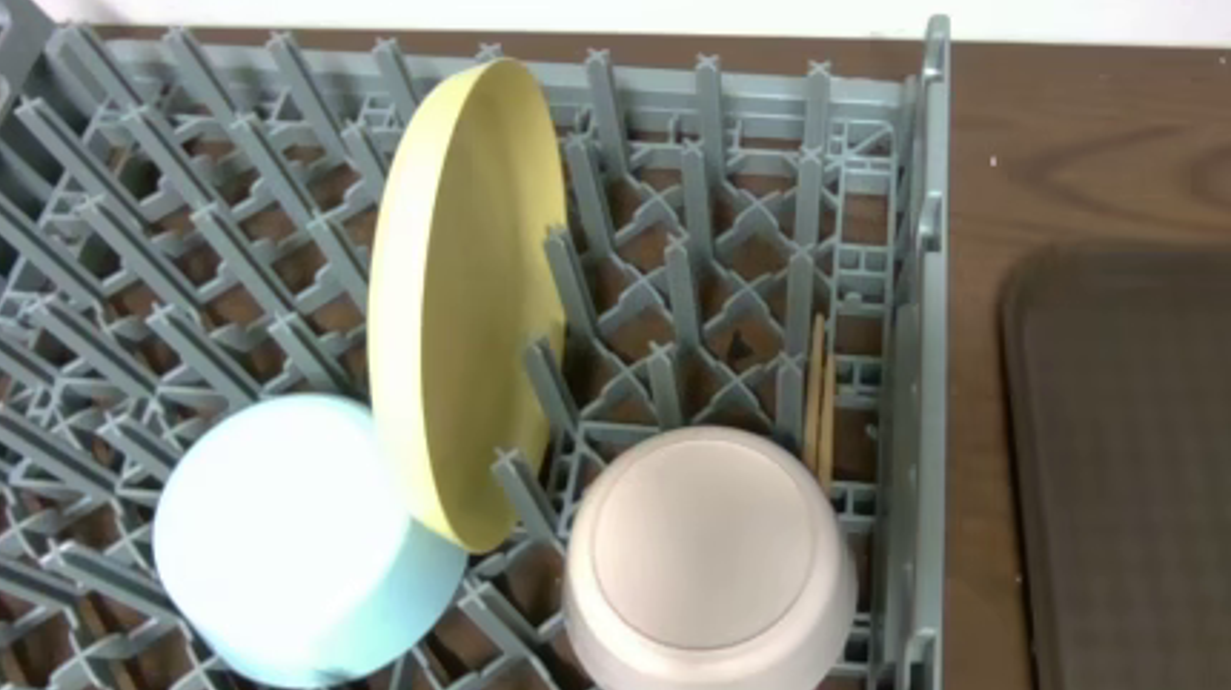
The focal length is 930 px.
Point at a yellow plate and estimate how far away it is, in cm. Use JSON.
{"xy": [476, 198], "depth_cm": 34.6}
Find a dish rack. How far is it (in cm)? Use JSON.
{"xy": [118, 293], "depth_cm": 50.0}
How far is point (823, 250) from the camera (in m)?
0.493
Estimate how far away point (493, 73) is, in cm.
32.1
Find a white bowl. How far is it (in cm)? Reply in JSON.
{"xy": [711, 568], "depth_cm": 33.4}
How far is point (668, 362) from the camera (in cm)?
43.4
